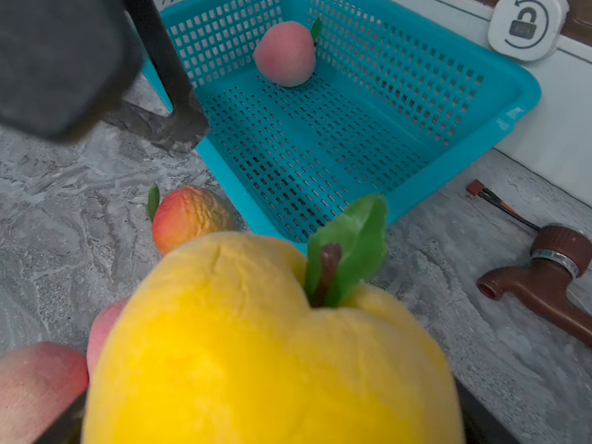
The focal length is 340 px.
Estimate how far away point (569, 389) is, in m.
0.24
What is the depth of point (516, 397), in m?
0.24
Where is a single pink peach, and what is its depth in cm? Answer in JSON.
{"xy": [285, 52], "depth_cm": 41.8}
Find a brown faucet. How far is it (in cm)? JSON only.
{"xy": [564, 300], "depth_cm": 25.7}
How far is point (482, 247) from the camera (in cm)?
31.0
